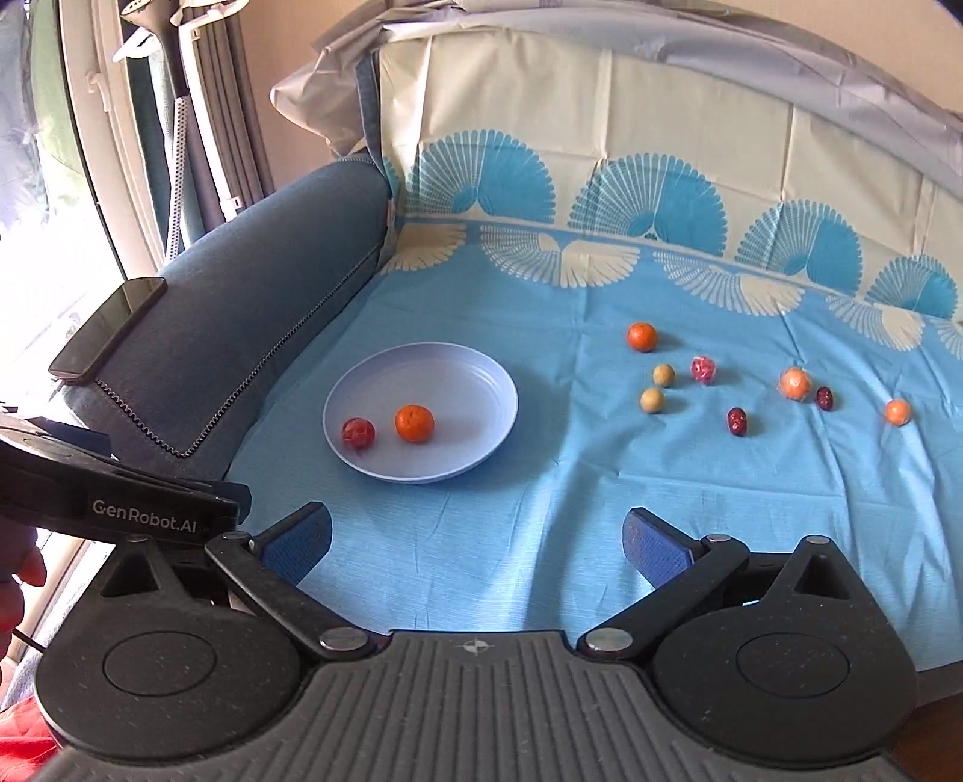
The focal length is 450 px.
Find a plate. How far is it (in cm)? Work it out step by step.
Position in the image: (469, 394)
Endpoints: (323, 413), (516, 413)
Apparent span = 516 − 323 = 193 px
Physical span ≈ 19.7 cm
Depth = focal length × physical span ÷ apparent span = 450 × 19.7 ÷ 193 = 45.9 cm
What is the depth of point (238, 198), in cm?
80.2
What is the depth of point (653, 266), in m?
0.673
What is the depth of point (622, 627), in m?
0.061
